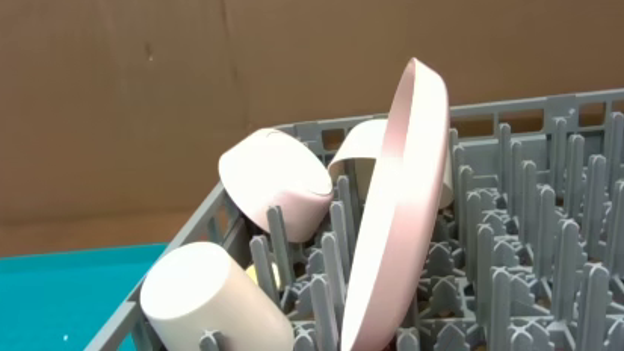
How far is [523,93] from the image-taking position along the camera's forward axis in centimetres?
56.3

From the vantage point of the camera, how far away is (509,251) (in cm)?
40.7

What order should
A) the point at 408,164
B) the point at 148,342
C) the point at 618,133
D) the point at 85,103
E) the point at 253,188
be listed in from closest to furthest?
the point at 408,164 < the point at 148,342 < the point at 253,188 < the point at 618,133 < the point at 85,103

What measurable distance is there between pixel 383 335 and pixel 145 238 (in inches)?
17.43

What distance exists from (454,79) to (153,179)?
15.72 inches

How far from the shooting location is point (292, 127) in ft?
1.937

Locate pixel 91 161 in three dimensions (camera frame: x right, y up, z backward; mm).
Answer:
(-295, 19, -653)

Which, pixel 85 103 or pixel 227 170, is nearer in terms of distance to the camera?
pixel 227 170

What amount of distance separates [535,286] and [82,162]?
56.7cm

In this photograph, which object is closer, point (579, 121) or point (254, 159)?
point (254, 159)

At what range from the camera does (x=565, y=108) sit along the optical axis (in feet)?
1.745

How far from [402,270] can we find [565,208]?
1.126 feet

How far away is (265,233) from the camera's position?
1.489 ft

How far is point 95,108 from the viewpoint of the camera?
0.623 meters

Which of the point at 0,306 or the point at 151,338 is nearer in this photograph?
the point at 151,338

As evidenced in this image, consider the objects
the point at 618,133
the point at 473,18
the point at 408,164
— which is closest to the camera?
the point at 408,164

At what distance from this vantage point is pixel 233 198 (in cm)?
42.6

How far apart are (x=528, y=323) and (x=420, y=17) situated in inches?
13.54

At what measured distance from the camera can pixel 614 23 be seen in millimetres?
528

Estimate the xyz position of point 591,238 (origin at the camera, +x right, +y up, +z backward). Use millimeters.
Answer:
(237, -53, -413)

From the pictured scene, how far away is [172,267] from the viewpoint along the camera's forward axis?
0.284 metres

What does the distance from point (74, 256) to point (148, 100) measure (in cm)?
20.6

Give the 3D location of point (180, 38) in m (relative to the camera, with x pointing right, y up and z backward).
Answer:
(-0.152, 0.158, -0.577)
